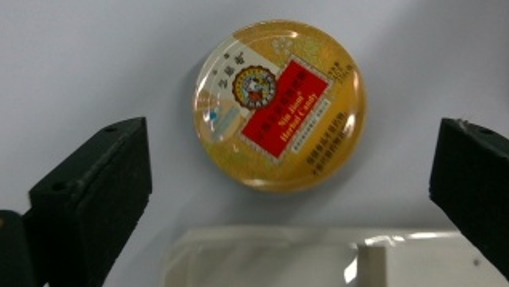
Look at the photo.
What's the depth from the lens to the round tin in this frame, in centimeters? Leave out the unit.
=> 14.0
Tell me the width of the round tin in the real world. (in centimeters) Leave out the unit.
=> 7.0
